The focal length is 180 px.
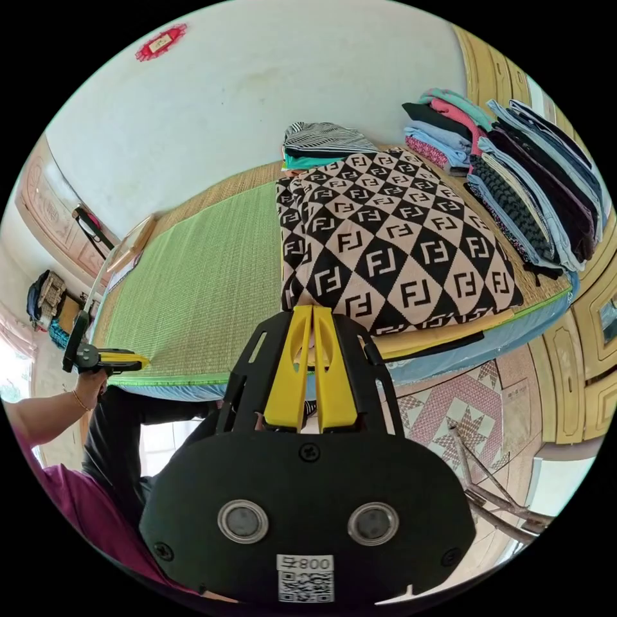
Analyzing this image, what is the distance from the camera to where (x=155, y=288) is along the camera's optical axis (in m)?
0.526

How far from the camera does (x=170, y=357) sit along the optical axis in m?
0.371

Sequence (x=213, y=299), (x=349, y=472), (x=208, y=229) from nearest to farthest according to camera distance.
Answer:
1. (x=349, y=472)
2. (x=213, y=299)
3. (x=208, y=229)

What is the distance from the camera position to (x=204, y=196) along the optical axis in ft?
2.563

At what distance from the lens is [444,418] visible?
64.0 cm

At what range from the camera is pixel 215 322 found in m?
0.384

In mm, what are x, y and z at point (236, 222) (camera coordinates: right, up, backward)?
(-262, 320, -556)

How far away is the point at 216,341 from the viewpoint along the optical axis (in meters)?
0.360

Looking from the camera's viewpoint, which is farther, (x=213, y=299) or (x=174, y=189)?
(x=174, y=189)

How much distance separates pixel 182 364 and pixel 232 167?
1.061 m

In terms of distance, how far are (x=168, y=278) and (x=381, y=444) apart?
0.744 meters

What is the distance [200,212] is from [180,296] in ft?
1.683

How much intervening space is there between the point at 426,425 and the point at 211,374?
2.996ft

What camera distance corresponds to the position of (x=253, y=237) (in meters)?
0.494

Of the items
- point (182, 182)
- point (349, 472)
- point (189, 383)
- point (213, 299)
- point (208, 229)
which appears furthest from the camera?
point (182, 182)

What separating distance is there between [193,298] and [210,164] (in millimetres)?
893

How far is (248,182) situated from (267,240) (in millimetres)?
520

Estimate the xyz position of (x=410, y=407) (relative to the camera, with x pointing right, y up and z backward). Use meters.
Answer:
(0.468, -0.439, -0.707)

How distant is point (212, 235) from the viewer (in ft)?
1.834

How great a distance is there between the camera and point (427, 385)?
0.726 metres

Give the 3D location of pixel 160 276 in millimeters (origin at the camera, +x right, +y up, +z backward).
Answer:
(-593, 148, -551)

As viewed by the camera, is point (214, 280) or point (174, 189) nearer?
point (214, 280)

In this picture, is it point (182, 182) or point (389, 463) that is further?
point (182, 182)
